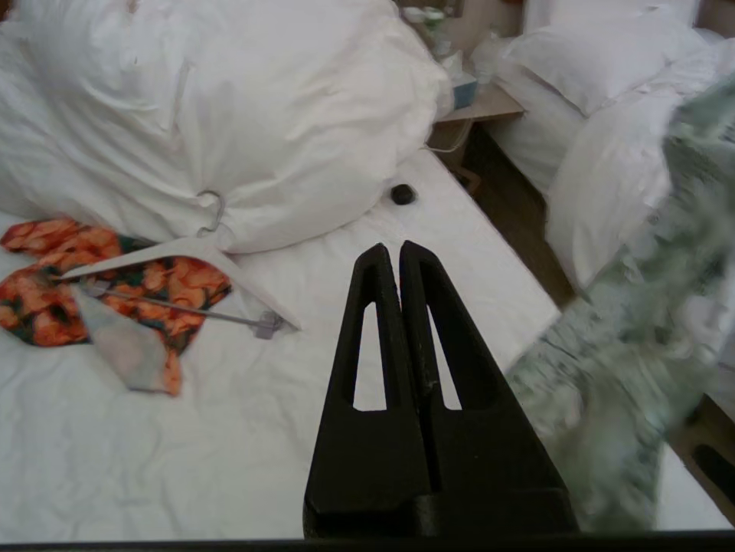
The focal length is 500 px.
depth of the point at <305, 140>: 37.0 inches
the point at <319, 215> behind the point at <72, 296> (depth): 6.0 inches
nearer to lens (the point at <494, 232> / the point at <545, 284>): the point at <494, 232>
estimated depth of the point at <377, 156>: 41.3 inches
the point at <306, 349> camera depth: 34.2 inches
distance between the point at <305, 140> and the point at <319, 215>: 5.9 inches
dist the point at <72, 296> to the point at <545, 284>: 59.6 inches
